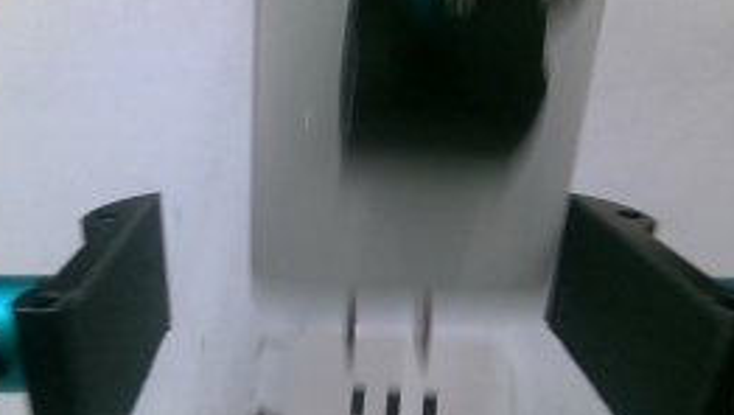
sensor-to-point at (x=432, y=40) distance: 0.117 m
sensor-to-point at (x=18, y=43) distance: 0.405 m
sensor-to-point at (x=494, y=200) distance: 0.119 m
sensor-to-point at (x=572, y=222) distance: 0.114 m
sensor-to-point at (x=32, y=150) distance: 0.363 m
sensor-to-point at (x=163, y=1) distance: 0.389 m
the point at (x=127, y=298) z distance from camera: 0.091 m
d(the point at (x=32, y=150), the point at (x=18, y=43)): 0.095 m
